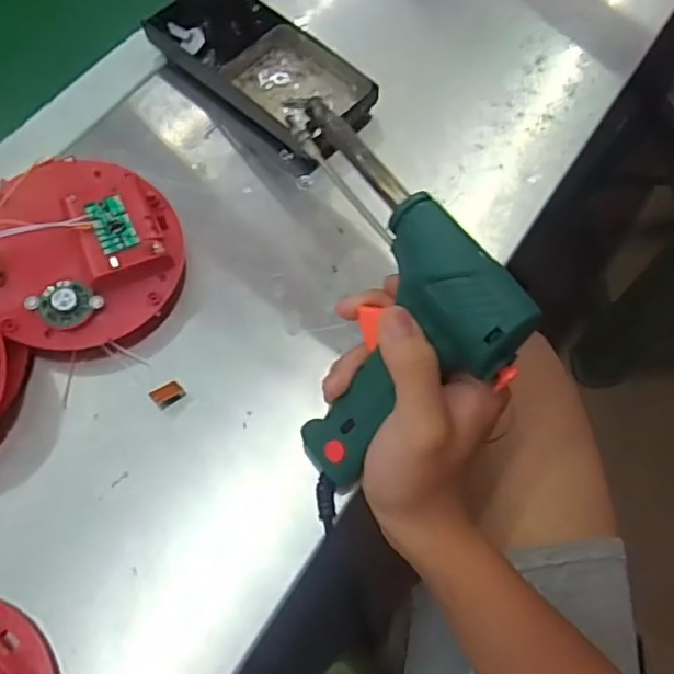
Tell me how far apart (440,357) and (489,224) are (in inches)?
6.22

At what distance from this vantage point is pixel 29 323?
370mm

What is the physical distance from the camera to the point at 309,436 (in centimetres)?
34.7

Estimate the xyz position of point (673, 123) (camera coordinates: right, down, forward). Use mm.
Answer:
(435, -276, 753)

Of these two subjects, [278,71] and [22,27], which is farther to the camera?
[22,27]

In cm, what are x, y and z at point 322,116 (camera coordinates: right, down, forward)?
(-0.7, -11.9, 33.1)

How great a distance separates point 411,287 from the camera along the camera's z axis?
0.30m

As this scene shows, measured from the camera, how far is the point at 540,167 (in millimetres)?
437

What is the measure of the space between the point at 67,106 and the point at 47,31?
115mm

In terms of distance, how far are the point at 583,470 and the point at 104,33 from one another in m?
0.54

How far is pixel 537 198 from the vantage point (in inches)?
16.72

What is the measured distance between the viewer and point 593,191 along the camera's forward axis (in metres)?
0.97

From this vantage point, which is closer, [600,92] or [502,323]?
[502,323]

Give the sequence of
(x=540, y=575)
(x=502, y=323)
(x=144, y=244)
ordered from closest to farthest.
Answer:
(x=502, y=323), (x=144, y=244), (x=540, y=575)

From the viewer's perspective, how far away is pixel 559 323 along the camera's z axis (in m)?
1.10

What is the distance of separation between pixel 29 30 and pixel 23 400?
0.33 meters

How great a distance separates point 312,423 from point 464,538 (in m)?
0.10

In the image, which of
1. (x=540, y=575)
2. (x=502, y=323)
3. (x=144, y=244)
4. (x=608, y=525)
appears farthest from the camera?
(x=608, y=525)

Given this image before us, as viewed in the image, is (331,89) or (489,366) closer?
(489,366)

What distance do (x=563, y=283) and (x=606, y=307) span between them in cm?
8.4

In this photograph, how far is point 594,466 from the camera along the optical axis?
0.50 metres

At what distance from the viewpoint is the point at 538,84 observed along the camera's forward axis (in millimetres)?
469

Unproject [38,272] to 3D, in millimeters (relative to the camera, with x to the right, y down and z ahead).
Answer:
(-174, -38, 377)
